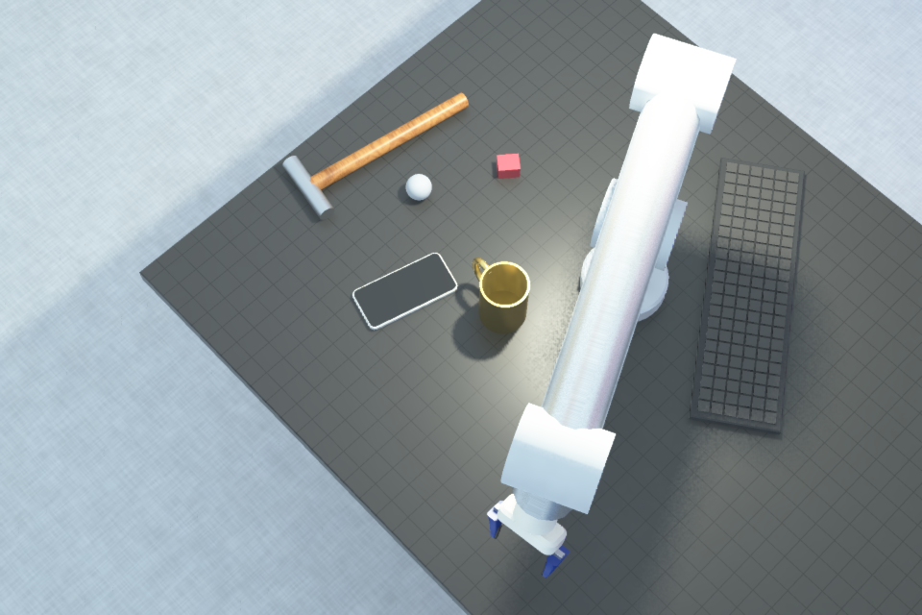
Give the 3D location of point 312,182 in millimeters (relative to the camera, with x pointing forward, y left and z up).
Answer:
(2074, 227, 191)

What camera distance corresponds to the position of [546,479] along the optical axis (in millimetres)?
1534

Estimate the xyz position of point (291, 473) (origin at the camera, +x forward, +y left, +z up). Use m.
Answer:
(2.542, 0.317, -0.310)

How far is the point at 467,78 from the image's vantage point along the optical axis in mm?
2184

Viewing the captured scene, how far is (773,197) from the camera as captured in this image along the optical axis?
207.7cm

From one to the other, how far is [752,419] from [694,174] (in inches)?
16.25

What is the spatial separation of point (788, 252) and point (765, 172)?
0.139 m

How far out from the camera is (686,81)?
165.4cm

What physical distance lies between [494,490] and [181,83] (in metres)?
1.397

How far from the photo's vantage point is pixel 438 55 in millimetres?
2202

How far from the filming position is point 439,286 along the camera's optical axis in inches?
79.56

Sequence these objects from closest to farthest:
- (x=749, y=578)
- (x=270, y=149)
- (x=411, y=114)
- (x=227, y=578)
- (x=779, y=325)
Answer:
(x=749, y=578) → (x=779, y=325) → (x=411, y=114) → (x=227, y=578) → (x=270, y=149)

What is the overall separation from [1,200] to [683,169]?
165.5 cm

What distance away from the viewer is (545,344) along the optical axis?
1.992 metres

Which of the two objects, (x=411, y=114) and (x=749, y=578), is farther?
(x=411, y=114)

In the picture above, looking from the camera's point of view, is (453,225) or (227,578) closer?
(453,225)

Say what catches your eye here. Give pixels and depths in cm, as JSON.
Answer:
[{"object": "block", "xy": [508, 165], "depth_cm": 208.8}, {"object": "phone", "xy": [404, 290], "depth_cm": 201.8}]

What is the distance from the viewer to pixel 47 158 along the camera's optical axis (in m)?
2.821
